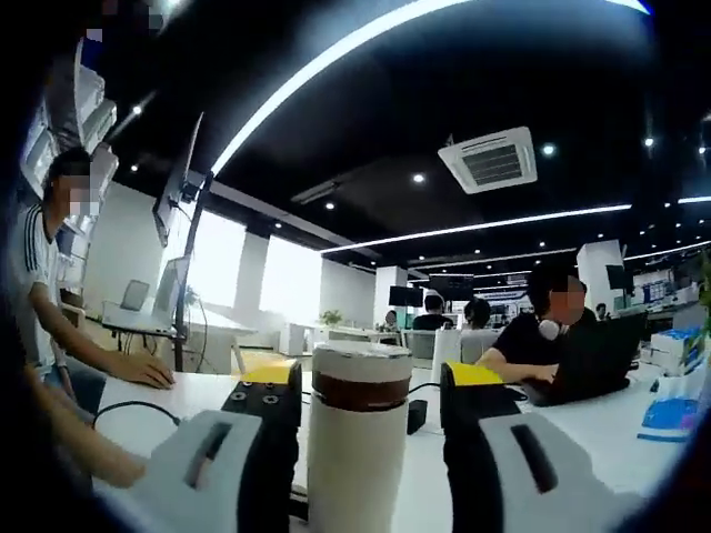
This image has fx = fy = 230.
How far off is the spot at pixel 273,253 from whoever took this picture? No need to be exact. Looks like 4.9 m.
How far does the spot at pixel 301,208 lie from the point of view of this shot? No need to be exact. Approximately 4.4 m.
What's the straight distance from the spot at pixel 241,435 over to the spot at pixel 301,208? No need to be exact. That's roughly 4.6 m.
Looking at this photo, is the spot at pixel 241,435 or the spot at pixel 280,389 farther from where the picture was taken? The spot at pixel 280,389 is more distant.
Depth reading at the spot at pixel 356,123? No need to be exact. It's about 2.3 m away.
